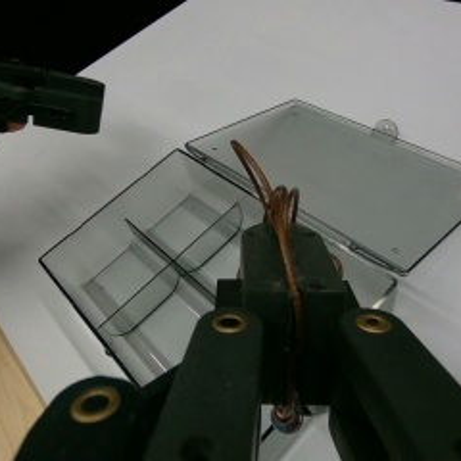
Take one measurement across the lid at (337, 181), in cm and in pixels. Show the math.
Real size ≈ 18.6 cm
Edge pixels: (214, 132), (455, 228)
Size in pixels = sqrt((455 - 214)^2 + (228 - 132)^2) = 259 px
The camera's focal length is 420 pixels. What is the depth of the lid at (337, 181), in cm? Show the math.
Distance = focal length * real size / size in pixels = 420 * 18.6 / 259 = 30.2 cm
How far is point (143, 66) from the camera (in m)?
0.483
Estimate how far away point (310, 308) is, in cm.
7.7
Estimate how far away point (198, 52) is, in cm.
47.1
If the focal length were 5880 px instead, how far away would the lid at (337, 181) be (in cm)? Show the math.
Distance = focal length * real size / size in pixels = 5880 * 18.6 / 259 = 422.3 cm
